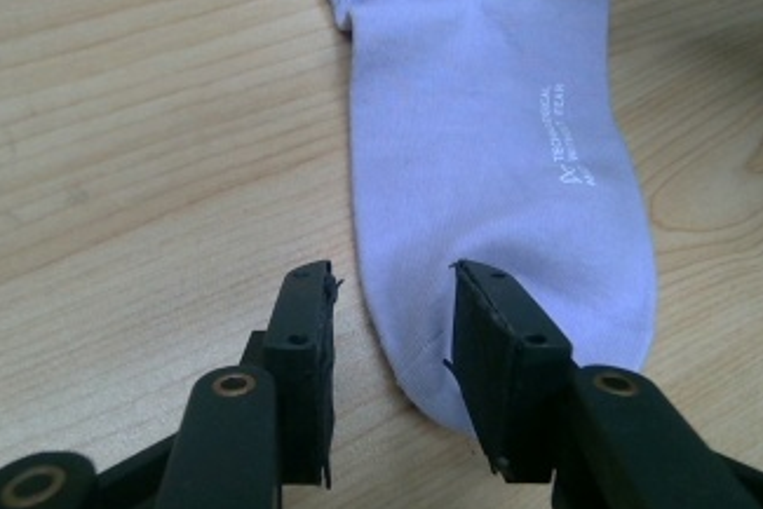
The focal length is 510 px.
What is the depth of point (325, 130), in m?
0.148
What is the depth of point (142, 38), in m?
0.155
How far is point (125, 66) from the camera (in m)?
0.150
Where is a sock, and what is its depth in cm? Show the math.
Position in the image: (496, 179)
Opposite edges: (356, 217), (636, 185)
Size in the image = √((636 - 356)² + (217 - 185)²) = 282 px
Real size ≈ 8.2 cm
Depth = focal length × real size / size in the image = 510 × 8.2 / 282 = 14.8 cm
